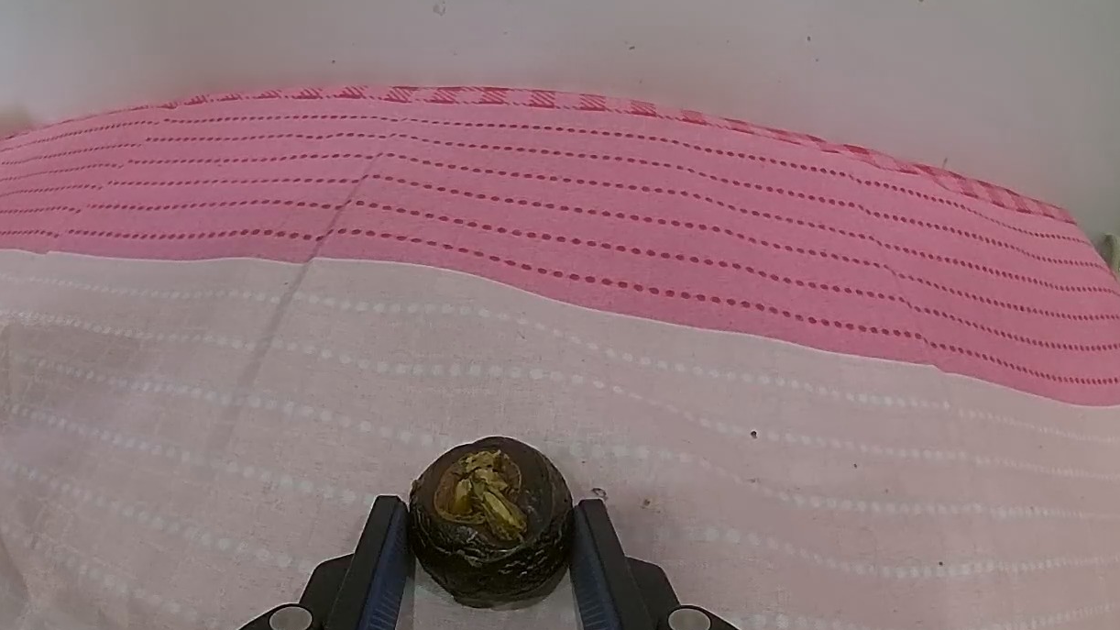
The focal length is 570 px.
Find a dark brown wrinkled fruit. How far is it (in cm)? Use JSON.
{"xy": [490, 514], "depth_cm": 10.9}
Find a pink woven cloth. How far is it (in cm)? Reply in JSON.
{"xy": [857, 390], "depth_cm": 15.4}
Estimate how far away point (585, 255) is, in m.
0.189
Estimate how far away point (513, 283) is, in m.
0.181
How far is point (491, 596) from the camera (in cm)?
11.0
